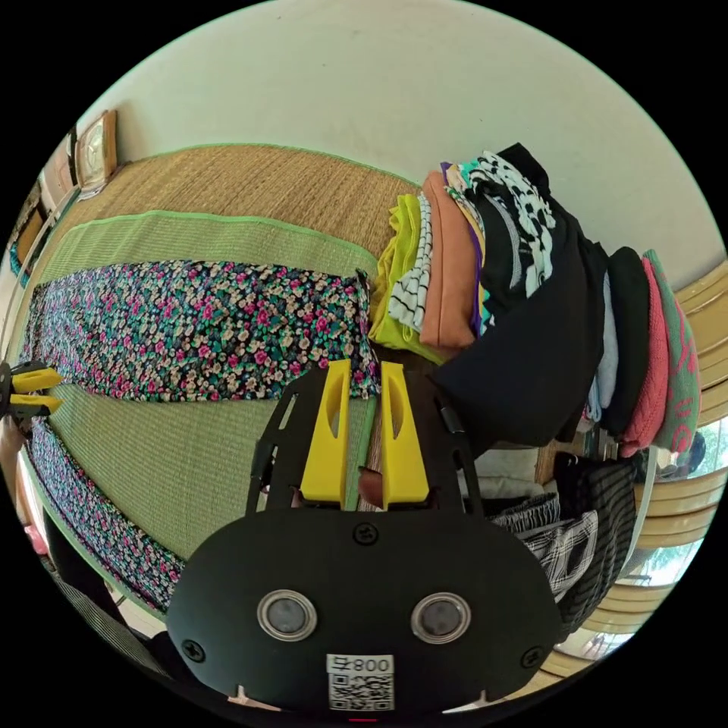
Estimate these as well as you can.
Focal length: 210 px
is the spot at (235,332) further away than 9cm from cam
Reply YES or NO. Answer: YES
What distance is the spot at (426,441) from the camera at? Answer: 7.6cm or so.
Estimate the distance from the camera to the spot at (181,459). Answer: I'd estimate 18.5cm.
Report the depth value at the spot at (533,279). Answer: Looks like 11.8cm.
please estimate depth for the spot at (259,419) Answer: Around 22.3cm.
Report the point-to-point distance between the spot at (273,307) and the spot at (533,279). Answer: ~26.2cm
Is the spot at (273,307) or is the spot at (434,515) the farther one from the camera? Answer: the spot at (273,307)
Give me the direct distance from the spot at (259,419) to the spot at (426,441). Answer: 20.7cm or so.
